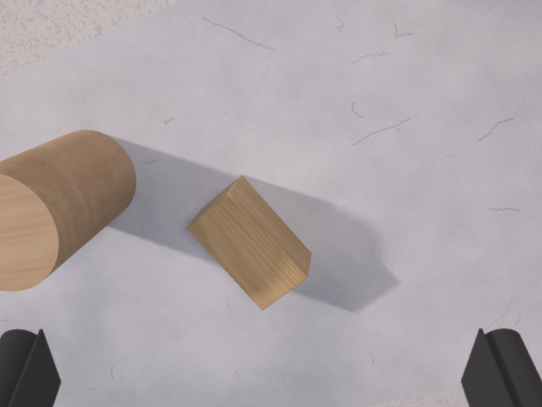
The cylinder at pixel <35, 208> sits 19.0cm from the camera.
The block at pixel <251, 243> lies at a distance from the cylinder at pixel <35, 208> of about 8.7cm.
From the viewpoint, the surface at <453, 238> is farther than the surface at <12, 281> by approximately 5.2cm.
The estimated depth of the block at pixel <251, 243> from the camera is 23.6cm.
